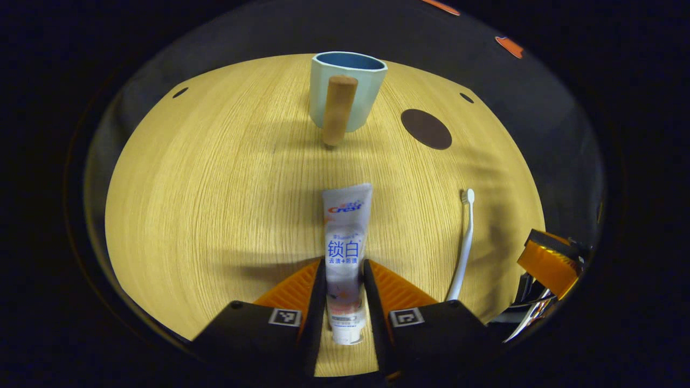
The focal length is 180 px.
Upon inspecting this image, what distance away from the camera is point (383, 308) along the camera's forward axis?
76mm

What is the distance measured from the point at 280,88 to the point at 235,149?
0.163m

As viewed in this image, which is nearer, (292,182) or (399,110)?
(292,182)

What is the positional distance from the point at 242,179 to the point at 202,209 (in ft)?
0.212

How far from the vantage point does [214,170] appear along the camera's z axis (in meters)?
0.165

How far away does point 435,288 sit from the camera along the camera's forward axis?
5.88 inches

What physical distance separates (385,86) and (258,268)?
15.17 inches

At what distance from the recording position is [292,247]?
14.7cm

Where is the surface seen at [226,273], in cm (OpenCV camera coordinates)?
(-12.0, 8.5, 12.6)

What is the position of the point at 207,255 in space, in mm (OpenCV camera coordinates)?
(-145, 69, 128)

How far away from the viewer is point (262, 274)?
133mm

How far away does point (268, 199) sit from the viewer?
0.161 metres

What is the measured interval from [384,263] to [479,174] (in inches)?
9.23

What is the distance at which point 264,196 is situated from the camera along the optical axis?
161 mm

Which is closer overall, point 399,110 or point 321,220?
point 321,220

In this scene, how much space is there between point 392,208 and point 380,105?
193 mm

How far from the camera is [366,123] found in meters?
0.215

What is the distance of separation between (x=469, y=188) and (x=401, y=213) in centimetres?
11.2

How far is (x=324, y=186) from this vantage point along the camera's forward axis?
6.81 inches

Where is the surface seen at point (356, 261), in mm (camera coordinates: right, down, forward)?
(8, 56, 127)
